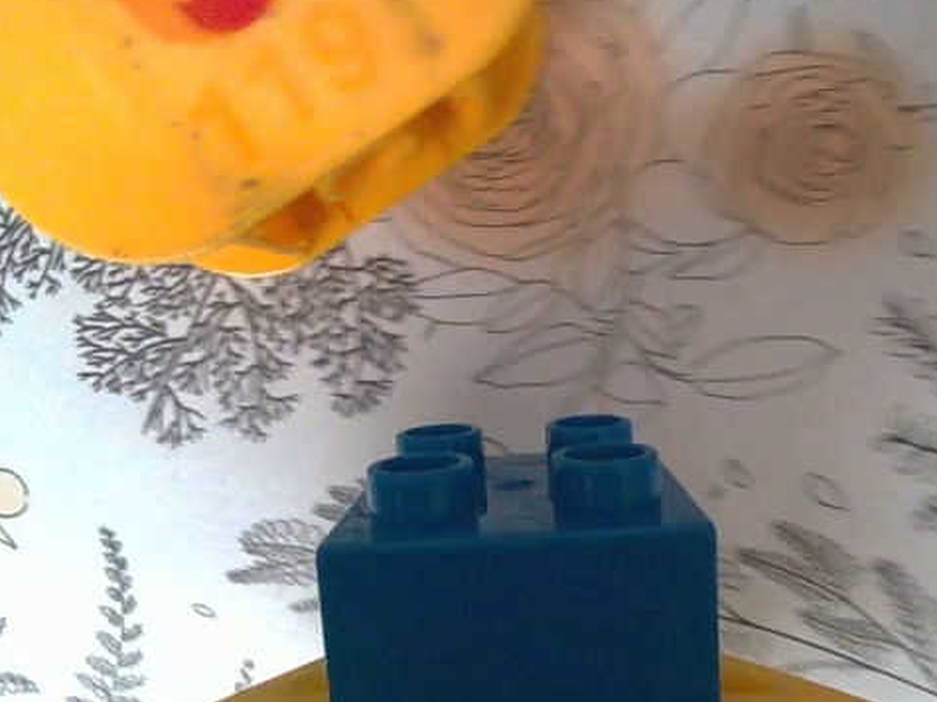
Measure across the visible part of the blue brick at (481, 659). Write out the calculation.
Actual span ≈ 3.2 cm
Endpoints: (328, 663), (716, 654)
Span in pixels = √((716 − 328)² + (663 − 654)²) = 388 px
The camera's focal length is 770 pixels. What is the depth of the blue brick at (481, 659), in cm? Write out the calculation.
Distance = focal length × actual span / span in pixels = 770 × 3.2 / 388 = 6.4 cm
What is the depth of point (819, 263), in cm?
10.7
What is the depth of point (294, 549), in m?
0.112
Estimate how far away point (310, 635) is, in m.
0.113
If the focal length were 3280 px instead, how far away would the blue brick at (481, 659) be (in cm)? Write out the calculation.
Distance = focal length × actual span / span in pixels = 3280 × 3.2 / 388 = 27.1 cm
